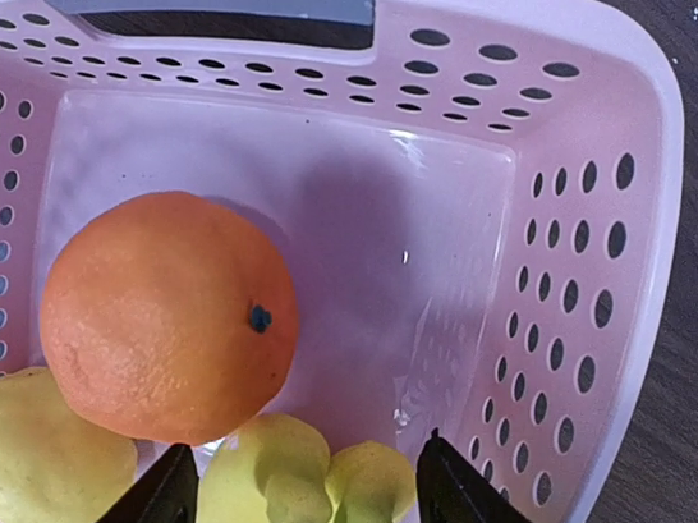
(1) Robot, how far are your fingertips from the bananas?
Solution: Approximately 1.4 centimeters
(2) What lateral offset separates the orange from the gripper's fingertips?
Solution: 3.1 centimeters to the left
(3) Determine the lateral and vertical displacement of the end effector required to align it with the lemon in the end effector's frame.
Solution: 8.7 centimeters to the left and 2.9 centimeters down
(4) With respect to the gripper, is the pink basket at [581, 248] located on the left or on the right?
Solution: Right
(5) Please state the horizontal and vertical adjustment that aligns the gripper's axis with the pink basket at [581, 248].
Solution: 6.7 centimeters to the right and 4.7 centimeters up
